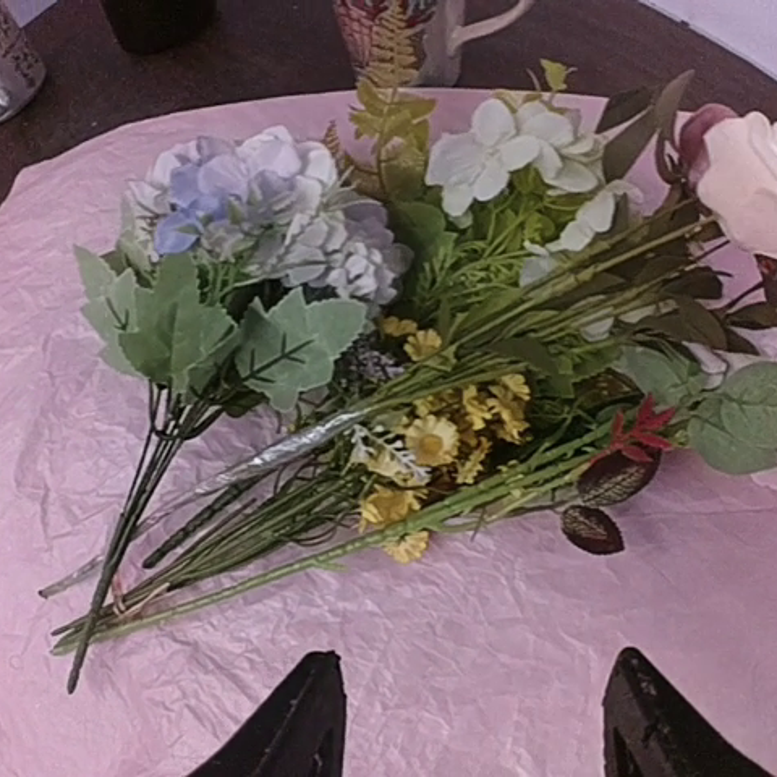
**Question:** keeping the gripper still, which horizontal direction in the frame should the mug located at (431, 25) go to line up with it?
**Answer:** right

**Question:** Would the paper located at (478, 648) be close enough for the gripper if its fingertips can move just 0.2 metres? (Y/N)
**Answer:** Y

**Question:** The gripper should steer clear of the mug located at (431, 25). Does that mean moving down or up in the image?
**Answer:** down

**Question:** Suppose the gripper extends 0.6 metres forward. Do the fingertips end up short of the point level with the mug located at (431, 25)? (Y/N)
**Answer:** N

